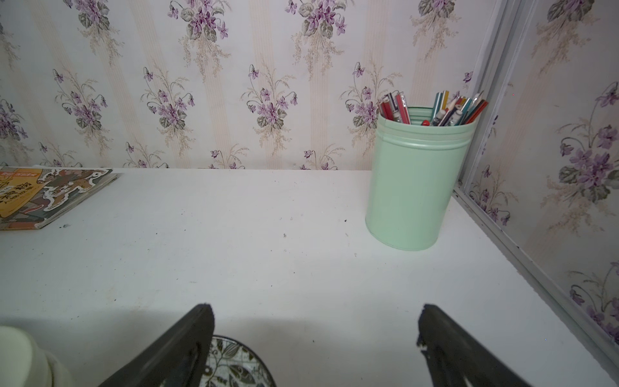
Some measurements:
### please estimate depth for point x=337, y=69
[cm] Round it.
Point x=337, y=69 sits about 44cm away.

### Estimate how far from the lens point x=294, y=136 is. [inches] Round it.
Depth: 20in.

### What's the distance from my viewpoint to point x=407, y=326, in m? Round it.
0.21m, roughly.

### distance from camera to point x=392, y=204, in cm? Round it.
27cm.

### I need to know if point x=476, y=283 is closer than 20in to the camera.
yep

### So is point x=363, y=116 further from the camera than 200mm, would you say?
yep

